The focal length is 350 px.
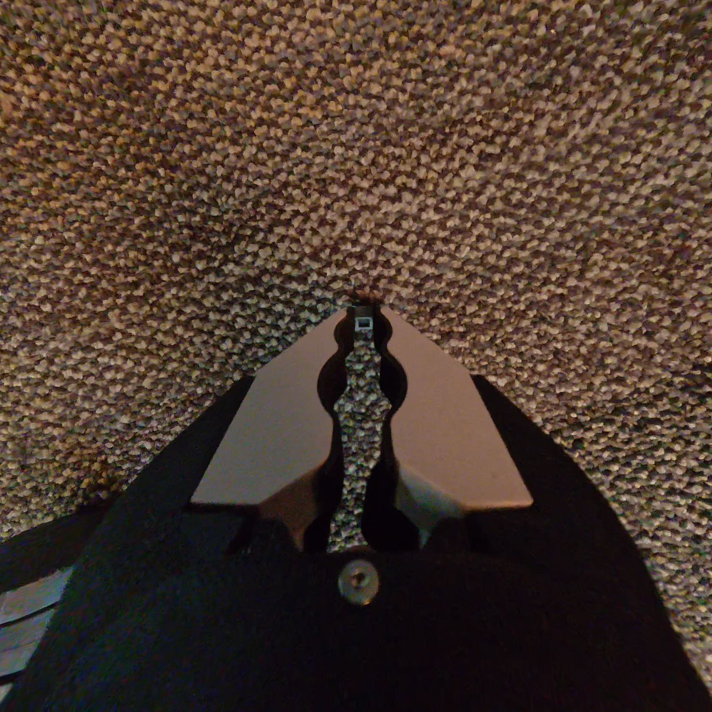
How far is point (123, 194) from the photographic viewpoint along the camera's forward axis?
16.8cm

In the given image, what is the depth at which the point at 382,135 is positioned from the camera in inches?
6.26

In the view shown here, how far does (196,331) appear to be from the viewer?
17.3cm

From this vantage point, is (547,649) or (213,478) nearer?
(547,649)

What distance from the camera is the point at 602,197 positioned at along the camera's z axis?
156 mm

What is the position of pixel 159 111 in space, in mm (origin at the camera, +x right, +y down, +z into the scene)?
(-94, -117, 163)

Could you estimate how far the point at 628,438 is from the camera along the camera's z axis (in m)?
0.166

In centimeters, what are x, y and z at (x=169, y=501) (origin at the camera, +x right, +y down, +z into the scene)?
(-3.4, 2.7, 6.5)

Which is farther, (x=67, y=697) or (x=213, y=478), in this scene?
(x=213, y=478)

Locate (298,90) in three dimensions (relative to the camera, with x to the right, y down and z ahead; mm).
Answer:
(-27, -125, 159)

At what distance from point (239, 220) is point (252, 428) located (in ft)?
0.407

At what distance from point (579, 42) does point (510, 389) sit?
0.162 m

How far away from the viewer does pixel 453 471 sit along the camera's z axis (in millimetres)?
70

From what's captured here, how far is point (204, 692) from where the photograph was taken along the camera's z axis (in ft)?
0.137

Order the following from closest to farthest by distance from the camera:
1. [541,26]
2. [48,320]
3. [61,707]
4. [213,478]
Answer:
1. [61,707]
2. [213,478]
3. [541,26]
4. [48,320]

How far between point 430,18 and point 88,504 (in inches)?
11.41

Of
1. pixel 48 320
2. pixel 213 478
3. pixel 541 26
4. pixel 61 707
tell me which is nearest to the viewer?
pixel 61 707

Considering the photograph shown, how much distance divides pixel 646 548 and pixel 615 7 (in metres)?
0.253

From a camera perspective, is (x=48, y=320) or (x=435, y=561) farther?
(x=48, y=320)

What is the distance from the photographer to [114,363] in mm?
177

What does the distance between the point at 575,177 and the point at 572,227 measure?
23mm

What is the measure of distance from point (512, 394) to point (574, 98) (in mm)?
140

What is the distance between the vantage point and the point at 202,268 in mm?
170
